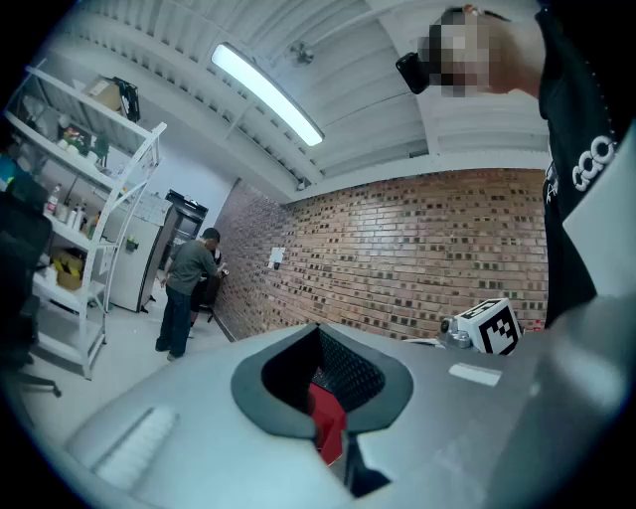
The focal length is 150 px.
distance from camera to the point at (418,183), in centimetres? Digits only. 117.9
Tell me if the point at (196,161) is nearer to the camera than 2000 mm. nope
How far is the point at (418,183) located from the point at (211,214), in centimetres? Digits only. 652.3
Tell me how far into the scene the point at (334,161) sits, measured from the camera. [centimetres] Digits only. 190.4
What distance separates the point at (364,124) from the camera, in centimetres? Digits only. 128.8
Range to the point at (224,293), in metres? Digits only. 2.756
